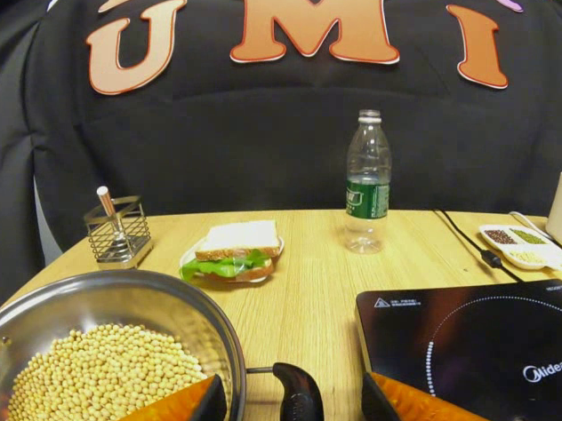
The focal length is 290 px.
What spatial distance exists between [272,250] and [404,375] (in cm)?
24.8

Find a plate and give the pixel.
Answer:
[279,246]

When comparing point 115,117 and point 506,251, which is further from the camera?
point 115,117

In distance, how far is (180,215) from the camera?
670 mm

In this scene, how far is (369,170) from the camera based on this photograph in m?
0.401

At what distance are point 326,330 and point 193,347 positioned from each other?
14.0 centimetres

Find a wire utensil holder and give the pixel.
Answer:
(117, 229)

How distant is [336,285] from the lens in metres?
0.353

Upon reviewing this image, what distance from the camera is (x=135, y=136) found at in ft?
2.190

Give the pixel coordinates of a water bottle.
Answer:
(366, 185)

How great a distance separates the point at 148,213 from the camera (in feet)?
2.485

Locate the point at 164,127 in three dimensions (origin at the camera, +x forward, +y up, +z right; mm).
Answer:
(659, 251, -293)

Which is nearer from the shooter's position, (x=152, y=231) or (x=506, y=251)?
(x=506, y=251)

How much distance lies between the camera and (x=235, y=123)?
650 mm

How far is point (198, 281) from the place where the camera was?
1.226 ft

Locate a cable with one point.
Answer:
(464, 234)

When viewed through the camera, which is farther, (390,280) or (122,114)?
(122,114)

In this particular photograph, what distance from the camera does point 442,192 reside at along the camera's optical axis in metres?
0.658

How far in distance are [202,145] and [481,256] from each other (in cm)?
64.5

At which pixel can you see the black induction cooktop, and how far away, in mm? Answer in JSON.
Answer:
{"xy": [517, 358], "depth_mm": 132}

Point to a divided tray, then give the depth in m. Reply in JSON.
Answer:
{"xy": [522, 244], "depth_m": 0.383}

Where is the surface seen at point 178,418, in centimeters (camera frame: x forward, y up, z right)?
(8.2, -9.5, -4.4)

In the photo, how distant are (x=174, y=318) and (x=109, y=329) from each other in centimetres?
8.6
